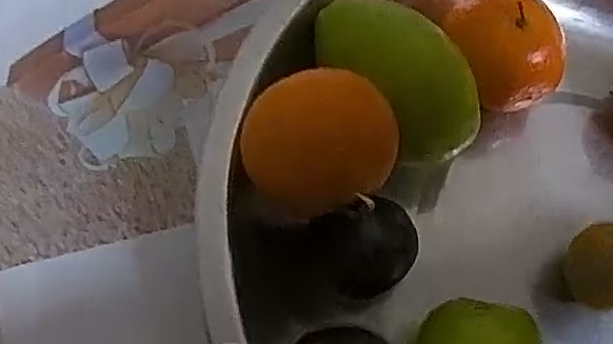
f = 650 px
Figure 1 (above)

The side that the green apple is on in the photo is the right.
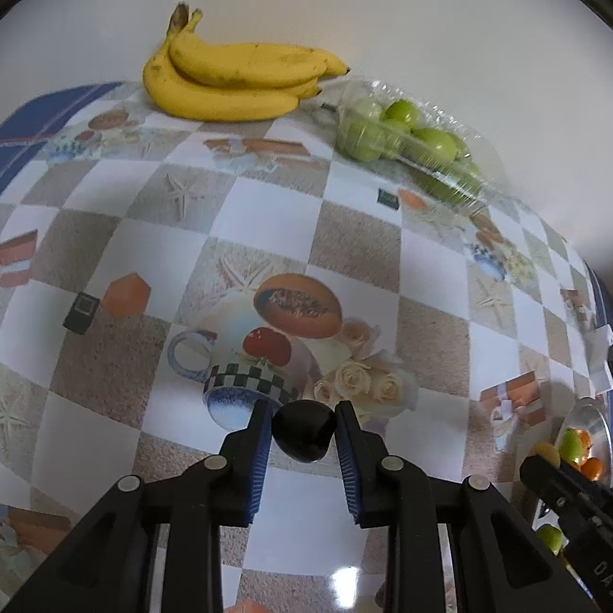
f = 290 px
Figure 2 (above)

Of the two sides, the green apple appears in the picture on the right.
